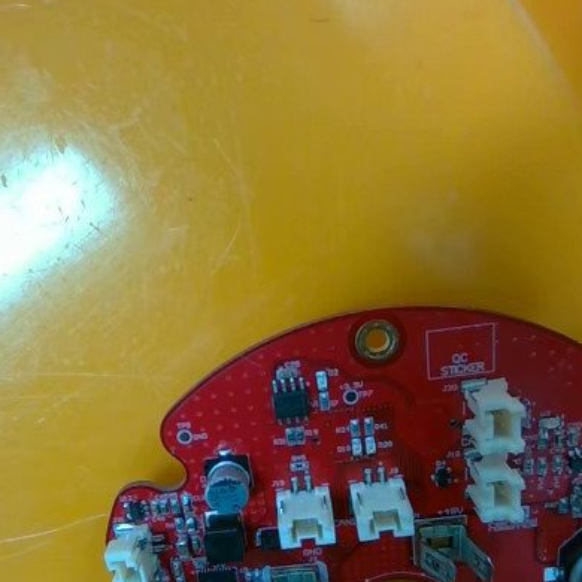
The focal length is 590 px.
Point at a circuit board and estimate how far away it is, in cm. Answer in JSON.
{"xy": [297, 478], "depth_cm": 9.1}
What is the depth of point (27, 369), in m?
0.098
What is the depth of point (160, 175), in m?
0.092
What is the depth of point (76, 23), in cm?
8.8
